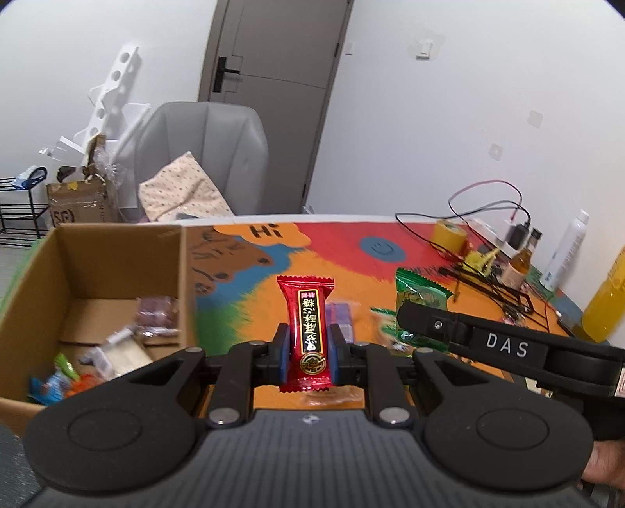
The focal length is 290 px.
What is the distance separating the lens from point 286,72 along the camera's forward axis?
63.68 inches

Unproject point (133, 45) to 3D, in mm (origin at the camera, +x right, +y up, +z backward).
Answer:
(-1029, 1265, -1109)

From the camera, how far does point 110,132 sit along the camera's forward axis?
1322 millimetres

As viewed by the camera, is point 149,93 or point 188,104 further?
point 149,93

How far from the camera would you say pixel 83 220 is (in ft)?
4.263

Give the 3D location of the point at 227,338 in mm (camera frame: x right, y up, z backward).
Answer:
(-89, -83, -299)

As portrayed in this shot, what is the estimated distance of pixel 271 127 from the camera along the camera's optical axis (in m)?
1.817

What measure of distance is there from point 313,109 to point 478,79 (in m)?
1.263

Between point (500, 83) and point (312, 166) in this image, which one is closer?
point (500, 83)

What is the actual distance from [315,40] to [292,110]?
534mm

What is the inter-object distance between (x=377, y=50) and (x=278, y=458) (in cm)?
180.2

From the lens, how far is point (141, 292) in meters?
0.297

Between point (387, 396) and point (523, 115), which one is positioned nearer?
point (387, 396)

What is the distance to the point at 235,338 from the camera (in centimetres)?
30.1

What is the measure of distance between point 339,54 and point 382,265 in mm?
1844

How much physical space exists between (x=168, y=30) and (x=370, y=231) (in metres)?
1.707

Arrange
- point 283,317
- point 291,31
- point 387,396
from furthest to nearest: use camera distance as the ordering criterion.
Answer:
1. point 291,31
2. point 283,317
3. point 387,396

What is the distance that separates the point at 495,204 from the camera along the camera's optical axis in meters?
0.830

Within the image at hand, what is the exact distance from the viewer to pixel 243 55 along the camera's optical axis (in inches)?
56.91

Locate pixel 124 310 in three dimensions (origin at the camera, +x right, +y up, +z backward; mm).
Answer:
(-211, -56, -280)

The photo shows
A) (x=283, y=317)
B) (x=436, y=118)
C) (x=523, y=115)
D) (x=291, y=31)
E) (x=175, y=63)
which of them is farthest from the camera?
(x=291, y=31)

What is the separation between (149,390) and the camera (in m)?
0.063

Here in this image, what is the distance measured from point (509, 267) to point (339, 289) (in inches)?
15.68
